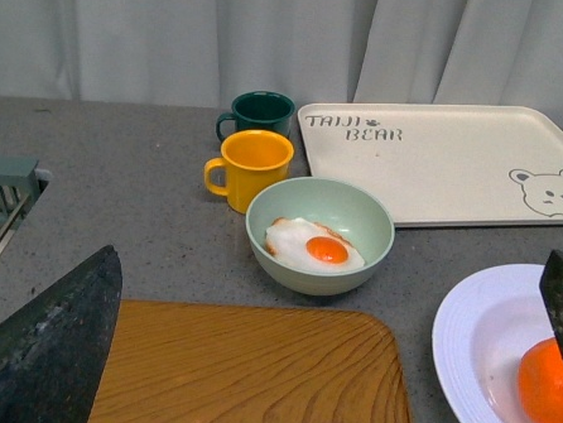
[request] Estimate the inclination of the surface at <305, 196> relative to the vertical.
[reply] Around 30 degrees.
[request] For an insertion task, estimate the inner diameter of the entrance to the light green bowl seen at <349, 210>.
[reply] Around 12.6 cm.
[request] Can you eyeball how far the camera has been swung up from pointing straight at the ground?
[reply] Around 52 degrees.
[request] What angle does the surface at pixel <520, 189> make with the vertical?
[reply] Around 88 degrees.
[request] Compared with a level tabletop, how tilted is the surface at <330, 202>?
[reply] Around 60 degrees.
